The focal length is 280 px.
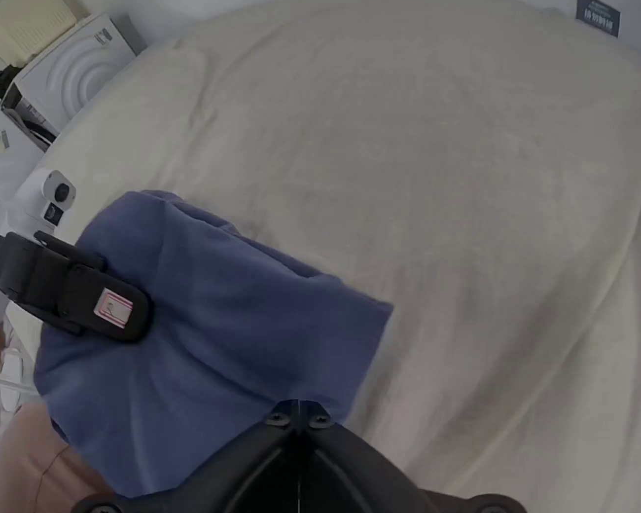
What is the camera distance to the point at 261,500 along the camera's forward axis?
0.057 m

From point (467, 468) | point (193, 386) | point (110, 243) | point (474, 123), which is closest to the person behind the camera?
point (467, 468)

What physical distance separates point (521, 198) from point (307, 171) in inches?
6.46

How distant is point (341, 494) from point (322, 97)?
1.015 ft

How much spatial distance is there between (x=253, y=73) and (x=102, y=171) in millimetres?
269

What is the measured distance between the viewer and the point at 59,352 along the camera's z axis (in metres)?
0.138

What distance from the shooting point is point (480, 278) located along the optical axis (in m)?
0.152

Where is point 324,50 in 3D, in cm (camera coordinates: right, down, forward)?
(1.2, -29.0, 32.8)

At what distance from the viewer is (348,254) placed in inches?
7.00

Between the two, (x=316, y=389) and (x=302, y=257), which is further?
(x=302, y=257)

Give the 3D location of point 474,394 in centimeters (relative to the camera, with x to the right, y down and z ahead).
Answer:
(8.4, 7.1, 12.4)

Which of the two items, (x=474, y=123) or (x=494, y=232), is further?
(x=474, y=123)

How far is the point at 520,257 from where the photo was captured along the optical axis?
15.1cm

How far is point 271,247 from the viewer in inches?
7.45

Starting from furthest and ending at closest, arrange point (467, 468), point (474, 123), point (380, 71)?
point (380, 71) → point (474, 123) → point (467, 468)

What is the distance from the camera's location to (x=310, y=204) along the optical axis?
0.664ft

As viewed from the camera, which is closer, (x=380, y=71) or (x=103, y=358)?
(x=103, y=358)

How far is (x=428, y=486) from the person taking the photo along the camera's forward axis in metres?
0.106

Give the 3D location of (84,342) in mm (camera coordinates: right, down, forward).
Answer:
(-170, 59, 147)

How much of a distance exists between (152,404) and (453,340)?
0.595 feet

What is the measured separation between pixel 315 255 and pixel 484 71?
11.63 inches

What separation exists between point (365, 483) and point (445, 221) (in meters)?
0.160

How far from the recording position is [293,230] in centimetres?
19.5
